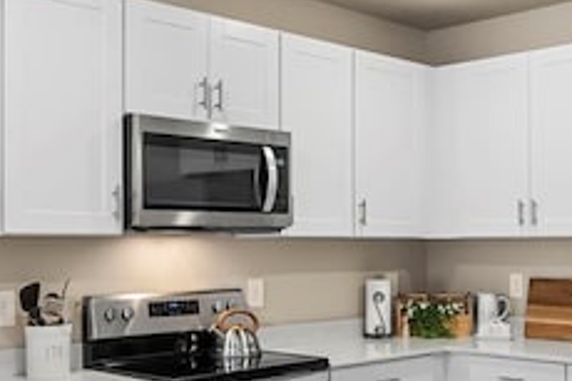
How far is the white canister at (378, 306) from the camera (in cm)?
458.2
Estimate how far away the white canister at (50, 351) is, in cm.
319.7
